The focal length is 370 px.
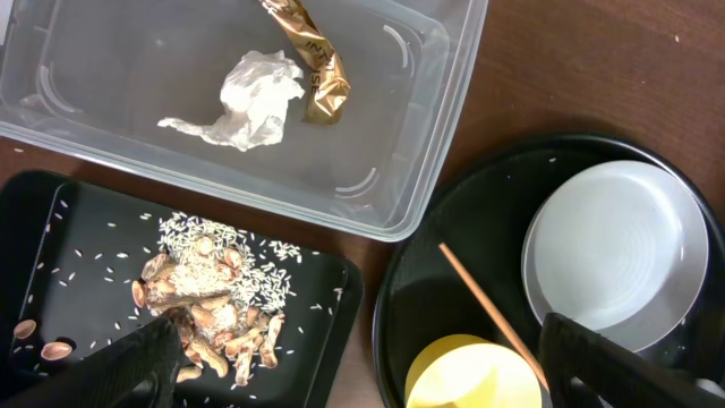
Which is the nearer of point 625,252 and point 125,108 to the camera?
point 125,108

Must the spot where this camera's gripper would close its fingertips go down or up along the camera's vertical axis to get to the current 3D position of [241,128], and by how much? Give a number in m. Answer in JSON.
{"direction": "up", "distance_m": 0.089}

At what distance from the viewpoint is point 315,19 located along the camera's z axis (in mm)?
311

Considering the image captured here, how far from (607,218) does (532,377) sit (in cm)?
17.2

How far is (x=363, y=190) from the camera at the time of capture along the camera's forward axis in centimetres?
32.8

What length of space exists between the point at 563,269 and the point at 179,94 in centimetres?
38.5

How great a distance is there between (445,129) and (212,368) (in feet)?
0.927

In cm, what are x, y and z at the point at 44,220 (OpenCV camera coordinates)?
(-25.9, 1.3, 29.6)

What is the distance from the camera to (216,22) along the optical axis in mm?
303

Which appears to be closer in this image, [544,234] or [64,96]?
[64,96]

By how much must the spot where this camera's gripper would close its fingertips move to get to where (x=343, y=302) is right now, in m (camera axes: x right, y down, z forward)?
(-0.017, 0.055, 0.240)

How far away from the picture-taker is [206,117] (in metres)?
0.308

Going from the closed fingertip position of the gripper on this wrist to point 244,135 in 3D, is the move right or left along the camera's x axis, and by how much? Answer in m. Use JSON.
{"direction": "left", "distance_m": 0.087}

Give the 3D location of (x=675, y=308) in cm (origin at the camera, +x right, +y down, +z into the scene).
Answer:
(30.5, 10.2, 35.6)

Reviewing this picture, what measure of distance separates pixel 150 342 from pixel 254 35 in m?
0.288

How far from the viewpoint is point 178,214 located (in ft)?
1.018

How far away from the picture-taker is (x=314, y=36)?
0.902 feet

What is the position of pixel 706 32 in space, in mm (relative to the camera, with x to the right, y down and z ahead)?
(340, -171, 362)

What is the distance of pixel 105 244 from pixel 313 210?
0.179m

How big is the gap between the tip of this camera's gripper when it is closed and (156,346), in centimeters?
4.8

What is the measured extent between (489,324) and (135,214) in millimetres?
335

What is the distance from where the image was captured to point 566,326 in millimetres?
84

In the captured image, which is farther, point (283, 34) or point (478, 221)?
point (478, 221)

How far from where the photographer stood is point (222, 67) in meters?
0.307

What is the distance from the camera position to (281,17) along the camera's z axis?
27.5cm
